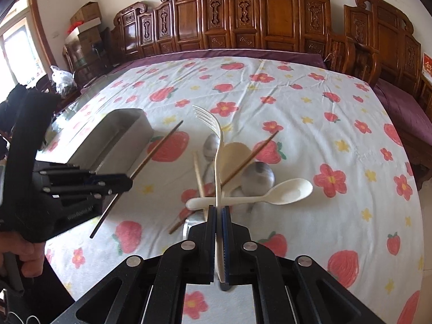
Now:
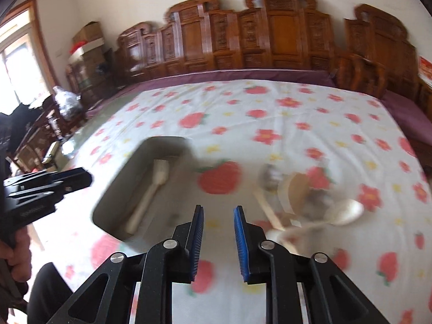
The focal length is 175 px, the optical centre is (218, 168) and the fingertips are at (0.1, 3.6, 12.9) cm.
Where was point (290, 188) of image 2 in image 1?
[227, 158]
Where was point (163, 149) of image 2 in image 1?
[124, 120]
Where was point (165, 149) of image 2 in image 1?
[126, 121]
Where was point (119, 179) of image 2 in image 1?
[84, 147]
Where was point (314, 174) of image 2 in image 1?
[263, 147]
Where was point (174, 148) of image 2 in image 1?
[132, 119]
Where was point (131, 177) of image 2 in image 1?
[98, 145]
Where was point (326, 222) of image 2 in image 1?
[262, 199]
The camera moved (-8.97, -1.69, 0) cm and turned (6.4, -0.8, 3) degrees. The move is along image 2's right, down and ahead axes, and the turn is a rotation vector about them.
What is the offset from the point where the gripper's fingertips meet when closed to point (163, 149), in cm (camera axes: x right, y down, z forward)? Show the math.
Match in image 1: (124, 120)
Lens distortion: too large to triangulate
Depth by eye ≈ 35.3 cm
Right of the camera ≈ -11.7 cm
Down from the camera ≈ -4.0 cm
From the fingertips = (right, down, depth) - fingertips = (-11.7, -4.0, 35.3) - (0.1, 3.6, 12.9) = (-11.8, -7.6, 22.4) cm
If I closed now, would that point be between the fingertips? no
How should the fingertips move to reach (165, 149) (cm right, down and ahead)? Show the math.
Match in image 1: (126, 121)
Lens distortion: too large to triangulate
Depth by eye ≈ 35.3 cm
Right of the camera ≈ -11.2 cm
Down from the camera ≈ -3.9 cm
From the fingertips = (right, down, depth) - fingertips = (-11.2, -3.9, 35.3) - (0.1, 3.6, 12.9) = (-11.3, -7.5, 22.4) cm
If I closed now, would that point be between the fingertips? no
